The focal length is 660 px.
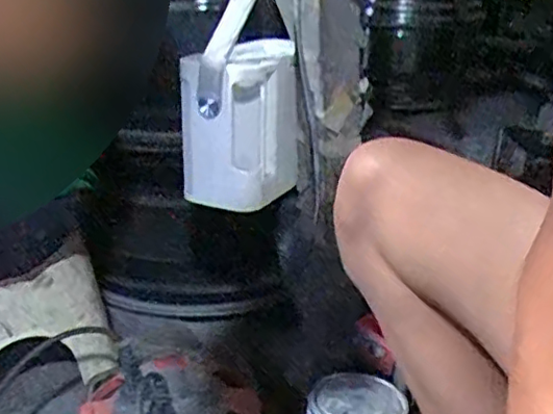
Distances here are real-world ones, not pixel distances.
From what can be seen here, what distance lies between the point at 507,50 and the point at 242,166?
0.36 metres

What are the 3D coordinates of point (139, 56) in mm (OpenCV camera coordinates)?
(-169, -185, 808)

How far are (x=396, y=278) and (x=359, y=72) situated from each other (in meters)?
0.28

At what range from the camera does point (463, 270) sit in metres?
0.49

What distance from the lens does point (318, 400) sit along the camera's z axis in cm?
69.8

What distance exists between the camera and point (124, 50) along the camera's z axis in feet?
2.54

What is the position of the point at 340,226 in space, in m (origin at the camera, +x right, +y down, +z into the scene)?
(0.055, 0.017, 0.566)

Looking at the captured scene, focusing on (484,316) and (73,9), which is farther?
(73,9)

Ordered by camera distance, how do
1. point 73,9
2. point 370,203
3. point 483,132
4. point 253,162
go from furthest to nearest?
point 483,132
point 253,162
point 73,9
point 370,203

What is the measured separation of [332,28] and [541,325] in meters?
0.43

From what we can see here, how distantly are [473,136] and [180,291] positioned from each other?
48.1cm

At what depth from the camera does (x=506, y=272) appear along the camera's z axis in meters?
0.47

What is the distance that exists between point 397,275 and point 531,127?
0.39 m

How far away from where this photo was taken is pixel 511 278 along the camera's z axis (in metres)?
0.47

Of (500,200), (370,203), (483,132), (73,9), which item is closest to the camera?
(500,200)

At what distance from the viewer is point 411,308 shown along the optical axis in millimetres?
522

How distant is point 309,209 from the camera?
77.1 cm

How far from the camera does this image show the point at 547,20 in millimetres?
793

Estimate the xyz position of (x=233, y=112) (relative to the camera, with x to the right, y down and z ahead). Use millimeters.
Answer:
(-44, -98, 684)

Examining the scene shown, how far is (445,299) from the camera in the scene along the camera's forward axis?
0.51m

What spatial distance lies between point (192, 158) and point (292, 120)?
0.404 feet

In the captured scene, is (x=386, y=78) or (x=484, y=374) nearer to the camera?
(x=484, y=374)

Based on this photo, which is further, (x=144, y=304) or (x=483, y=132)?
(x=144, y=304)
